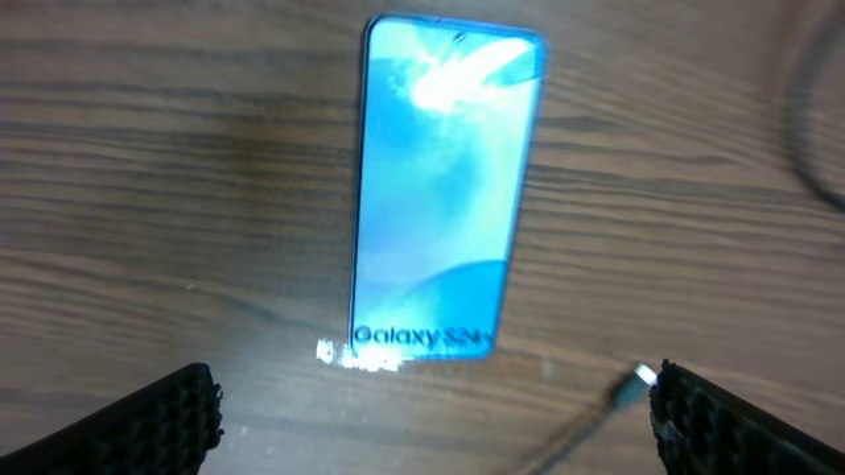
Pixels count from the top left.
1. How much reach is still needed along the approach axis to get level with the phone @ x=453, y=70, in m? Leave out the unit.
0.117
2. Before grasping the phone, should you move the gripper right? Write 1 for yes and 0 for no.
1
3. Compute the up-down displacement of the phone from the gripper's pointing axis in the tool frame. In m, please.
up by 0.057
